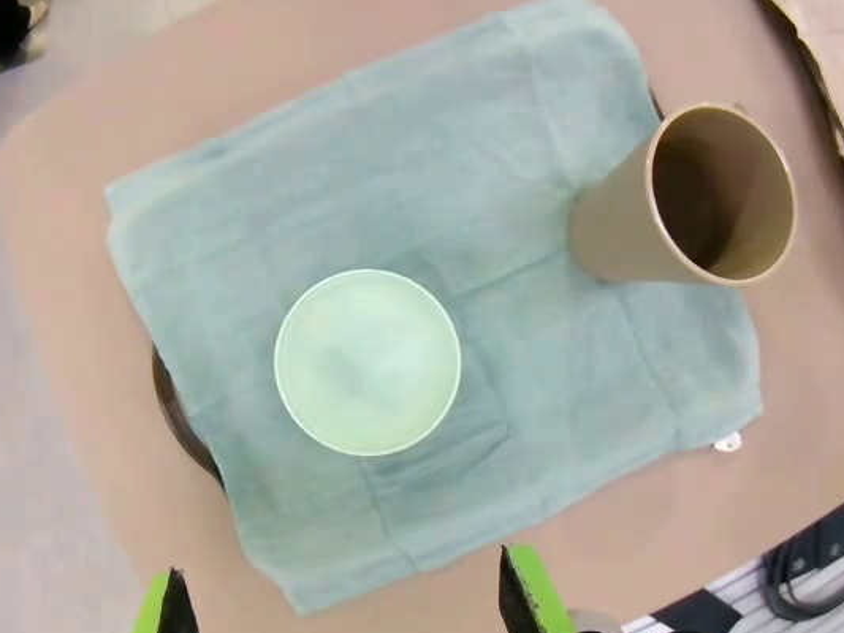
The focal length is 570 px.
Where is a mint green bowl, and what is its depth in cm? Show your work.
Location: (366, 360)
Endpoints: (274, 363), (461, 363)
Size in pixels = 461 − 274 = 187 px
True size ≈ 11.6 cm
Distance = focal length × true size ÷ size in pixels = 570 × 11.6 ÷ 187 = 35.4 cm
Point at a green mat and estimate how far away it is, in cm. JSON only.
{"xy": [534, 223], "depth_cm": 38.1}
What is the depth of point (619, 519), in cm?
41.1
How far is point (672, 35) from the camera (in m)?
0.365
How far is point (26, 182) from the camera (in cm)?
39.9
